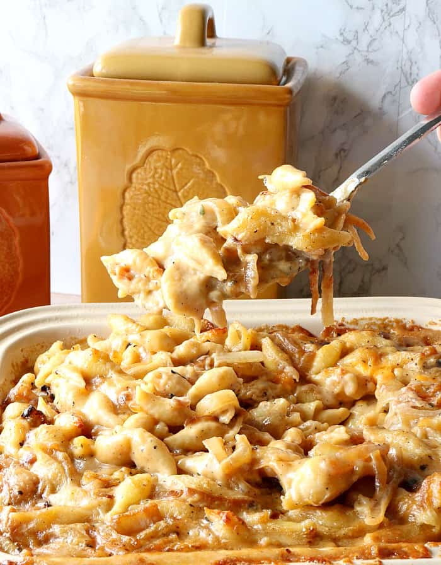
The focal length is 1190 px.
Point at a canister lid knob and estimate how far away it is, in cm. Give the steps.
Location: (194, 26)
Edge pixels: (184, 46), (206, 4)
Apparent span = √((206 - 184)² + (46 - 4)²) = 47 px
Actual span ≈ 3.2 cm
Depth = focal length × actual span / apparent span = 1190 × 3.2 / 47 = 81.0 cm
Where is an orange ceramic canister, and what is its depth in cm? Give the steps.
Location: (176, 133)
Edge pixels: (80, 226), (269, 42)
Apparent span = √((269 - 80)² + (226 - 42)²) = 264 px
Actual span ≈ 17.5 cm
Depth = focal length × actual span / apparent span = 1190 × 17.5 / 264 = 78.9 cm
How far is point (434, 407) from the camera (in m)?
0.668
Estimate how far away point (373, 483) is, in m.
0.623
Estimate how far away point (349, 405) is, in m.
0.699
